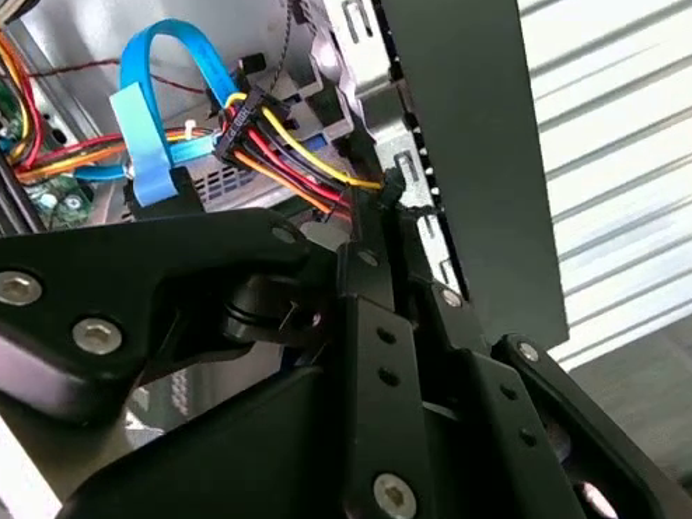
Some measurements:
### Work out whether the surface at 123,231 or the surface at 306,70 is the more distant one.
The surface at 306,70.

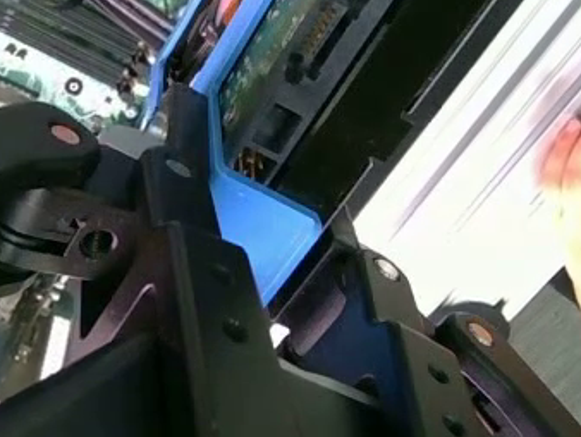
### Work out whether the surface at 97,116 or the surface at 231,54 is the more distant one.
The surface at 97,116.

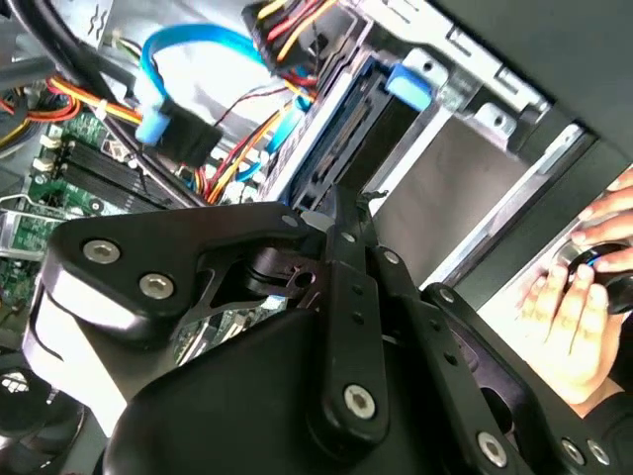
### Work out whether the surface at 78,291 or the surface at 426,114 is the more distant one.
The surface at 426,114.

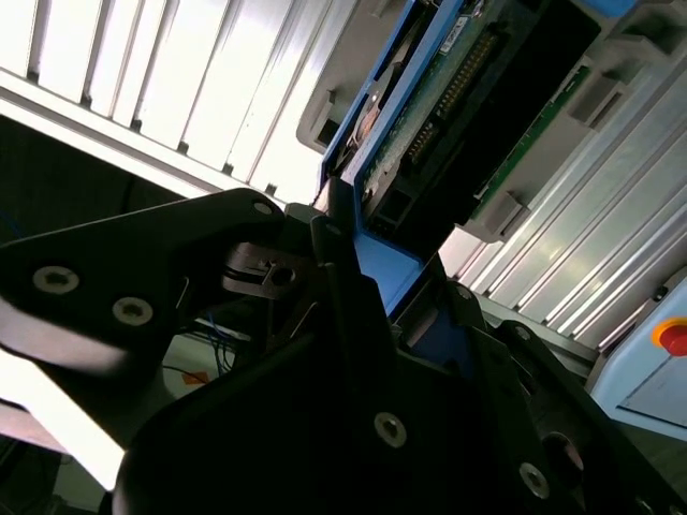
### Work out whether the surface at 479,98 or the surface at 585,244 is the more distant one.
The surface at 585,244.

